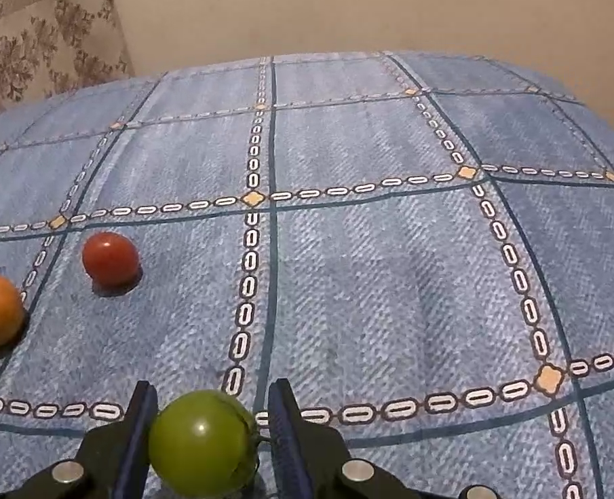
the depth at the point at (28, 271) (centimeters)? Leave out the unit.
20.2

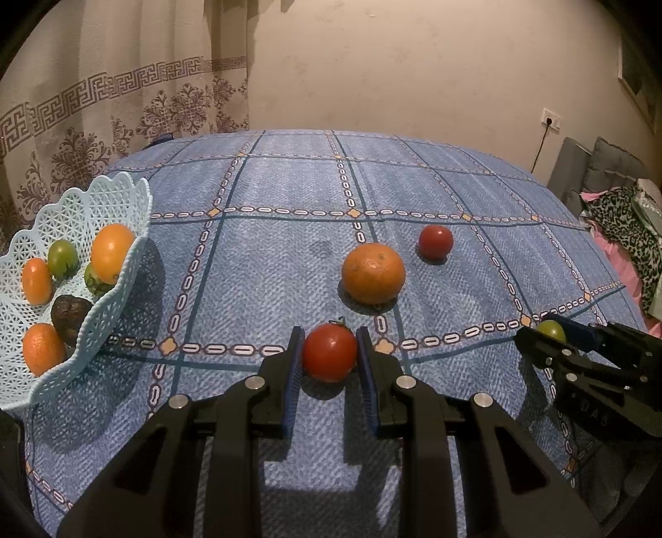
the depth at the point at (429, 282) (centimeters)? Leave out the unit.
17.8

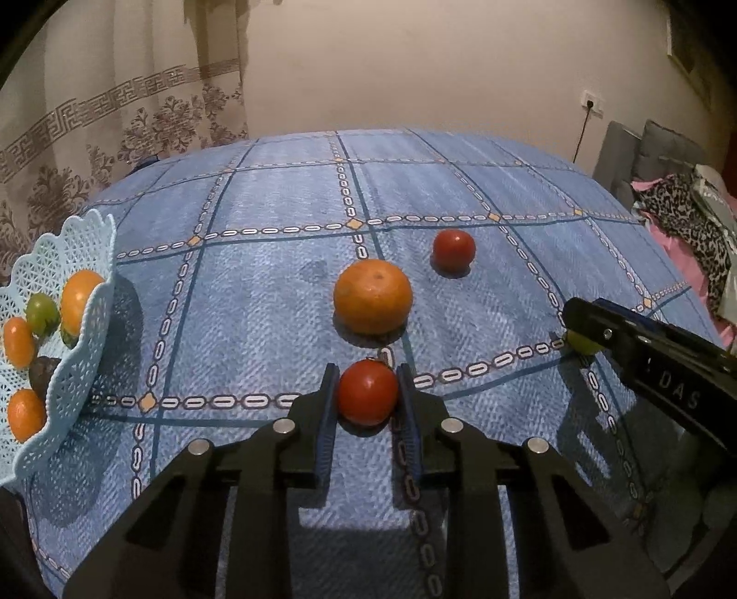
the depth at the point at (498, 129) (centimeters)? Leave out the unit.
93.9

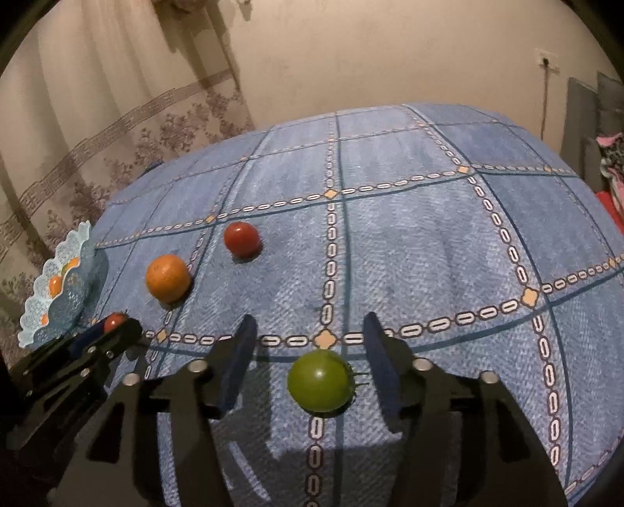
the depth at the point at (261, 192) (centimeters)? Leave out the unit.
24.1

